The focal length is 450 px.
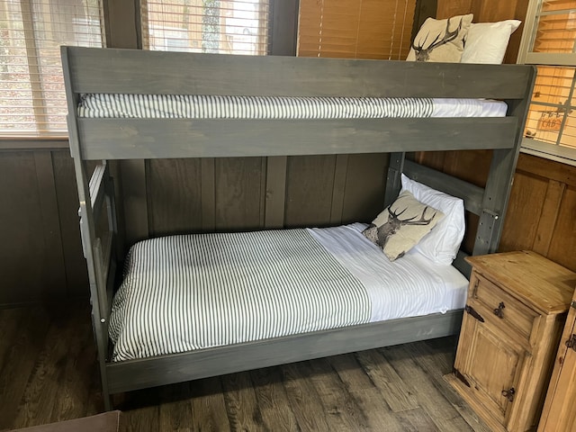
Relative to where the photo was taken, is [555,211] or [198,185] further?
[198,185]

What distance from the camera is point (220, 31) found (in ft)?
8.17

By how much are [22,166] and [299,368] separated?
1845mm

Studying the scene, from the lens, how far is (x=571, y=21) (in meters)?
2.01

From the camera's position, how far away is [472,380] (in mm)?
2143

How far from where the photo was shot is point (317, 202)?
9.89ft

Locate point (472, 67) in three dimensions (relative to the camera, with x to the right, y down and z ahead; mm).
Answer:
(789, -638, 1925)

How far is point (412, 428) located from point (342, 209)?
1506 millimetres

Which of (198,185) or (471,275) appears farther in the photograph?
(198,185)

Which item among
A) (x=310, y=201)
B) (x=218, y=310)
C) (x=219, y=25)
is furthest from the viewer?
(x=310, y=201)

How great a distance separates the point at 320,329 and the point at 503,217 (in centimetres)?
110

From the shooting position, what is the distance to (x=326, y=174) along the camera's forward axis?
117 inches

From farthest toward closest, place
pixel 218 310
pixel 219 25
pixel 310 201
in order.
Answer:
pixel 310 201 > pixel 219 25 > pixel 218 310

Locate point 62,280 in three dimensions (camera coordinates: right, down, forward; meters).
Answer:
(-1.36, 0.39, 2.72)

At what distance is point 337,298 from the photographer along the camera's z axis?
209cm

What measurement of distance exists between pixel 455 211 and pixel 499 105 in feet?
1.99

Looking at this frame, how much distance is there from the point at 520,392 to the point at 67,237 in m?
2.47

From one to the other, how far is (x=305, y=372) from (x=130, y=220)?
1.34 metres

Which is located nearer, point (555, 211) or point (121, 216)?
point (555, 211)

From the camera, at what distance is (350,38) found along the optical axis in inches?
106

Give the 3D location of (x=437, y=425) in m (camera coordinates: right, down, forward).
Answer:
(0.66, 0.93, 1.99)

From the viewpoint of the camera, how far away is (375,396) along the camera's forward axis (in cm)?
214

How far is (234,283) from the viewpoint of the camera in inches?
83.2
